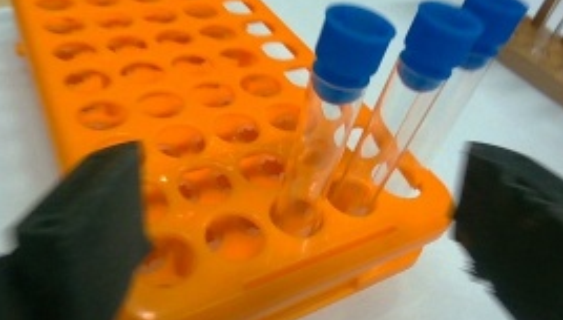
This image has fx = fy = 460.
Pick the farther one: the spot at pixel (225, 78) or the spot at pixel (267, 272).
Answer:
The spot at pixel (225, 78).
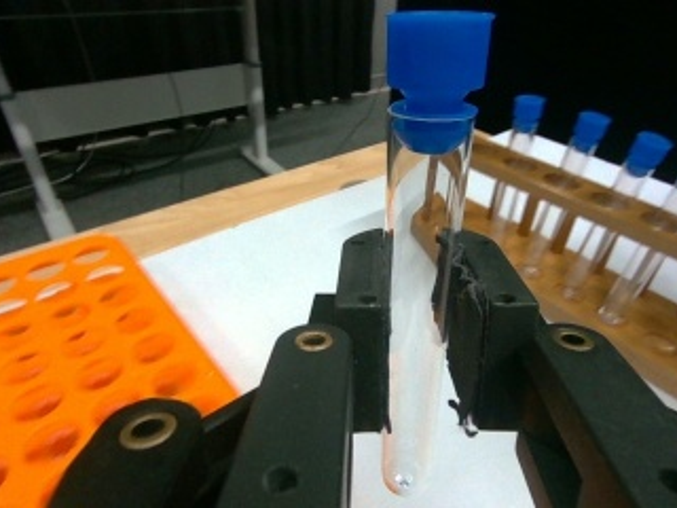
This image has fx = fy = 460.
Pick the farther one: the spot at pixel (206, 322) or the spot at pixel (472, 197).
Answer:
The spot at pixel (472, 197).
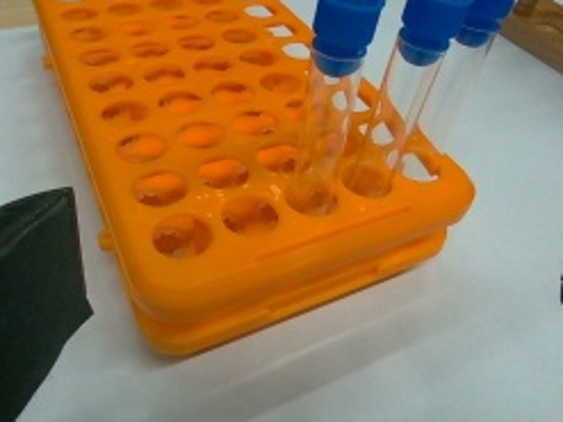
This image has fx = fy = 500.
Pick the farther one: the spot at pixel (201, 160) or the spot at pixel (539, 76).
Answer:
The spot at pixel (539, 76).
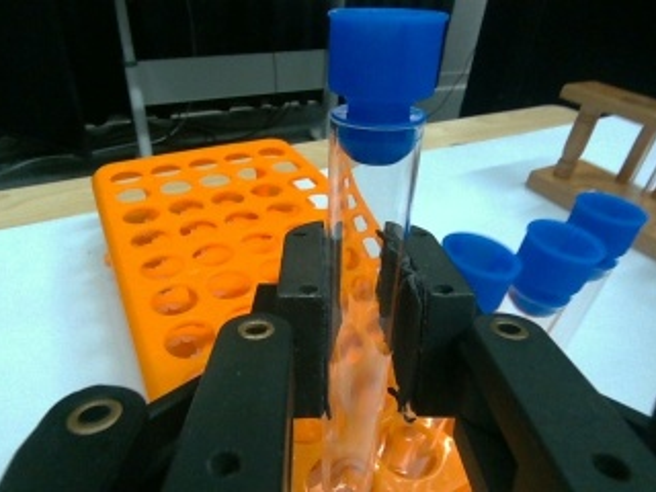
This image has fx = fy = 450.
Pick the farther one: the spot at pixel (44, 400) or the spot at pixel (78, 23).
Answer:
The spot at pixel (78, 23).
